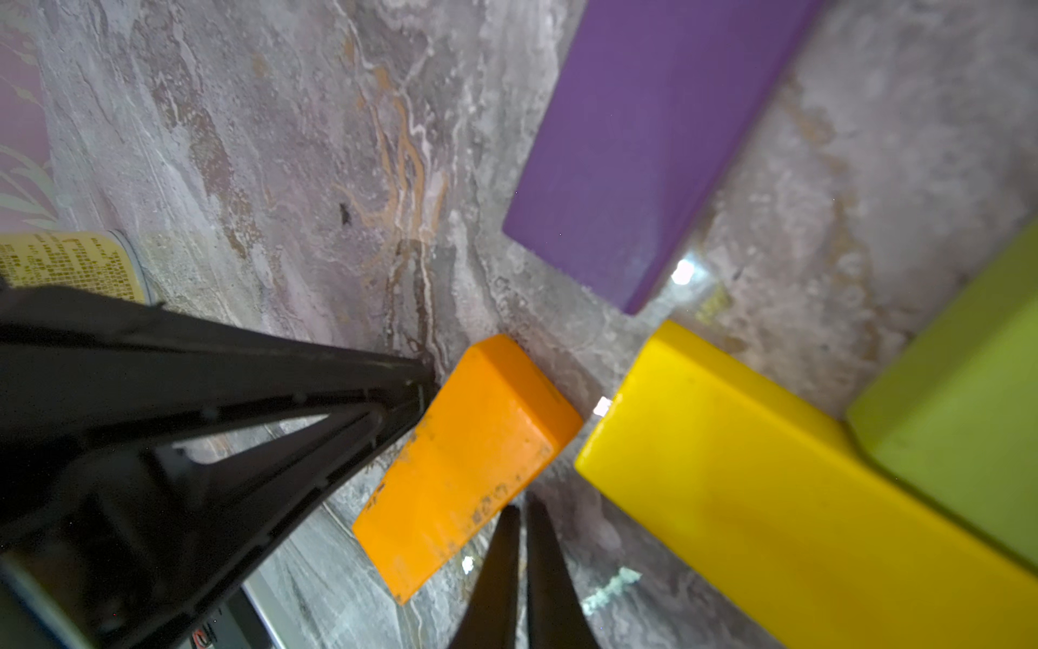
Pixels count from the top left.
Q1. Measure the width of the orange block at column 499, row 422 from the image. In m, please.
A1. roughly 0.028 m

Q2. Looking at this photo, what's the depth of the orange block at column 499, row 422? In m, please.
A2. roughly 0.079 m

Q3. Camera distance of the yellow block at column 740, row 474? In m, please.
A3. roughly 0.056 m

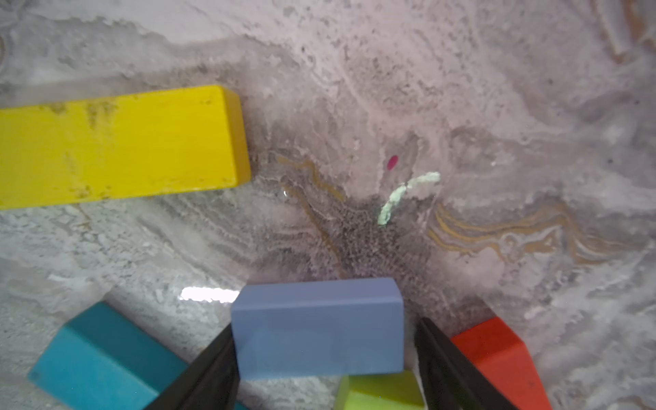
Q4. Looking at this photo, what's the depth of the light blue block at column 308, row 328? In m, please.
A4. roughly 0.080 m

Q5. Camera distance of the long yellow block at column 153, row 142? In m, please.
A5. roughly 0.070 m

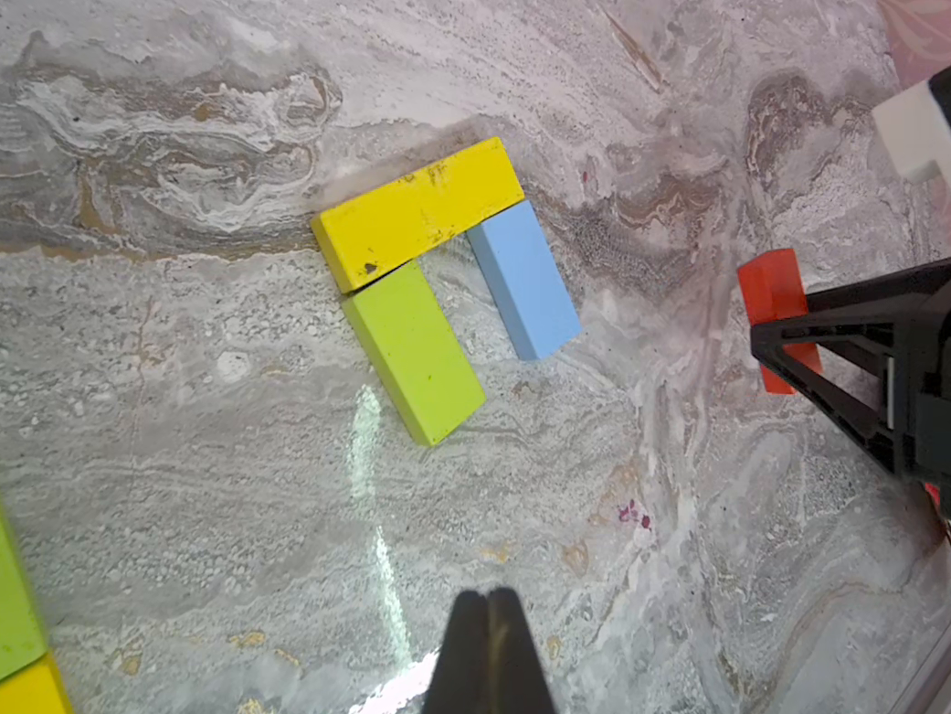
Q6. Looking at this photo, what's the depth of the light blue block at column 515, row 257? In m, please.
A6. roughly 0.263 m

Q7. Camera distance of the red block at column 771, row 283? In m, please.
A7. roughly 0.289 m

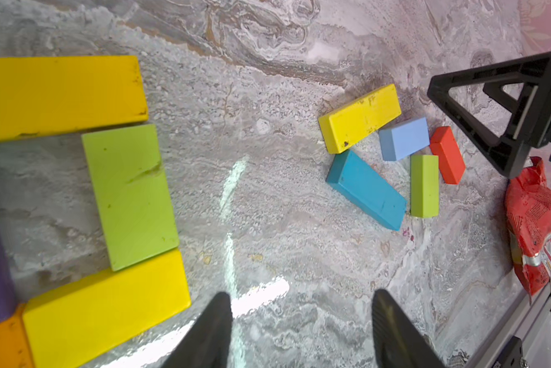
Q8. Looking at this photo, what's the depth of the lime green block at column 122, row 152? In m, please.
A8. roughly 0.131 m

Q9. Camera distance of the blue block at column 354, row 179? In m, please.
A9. roughly 0.222 m

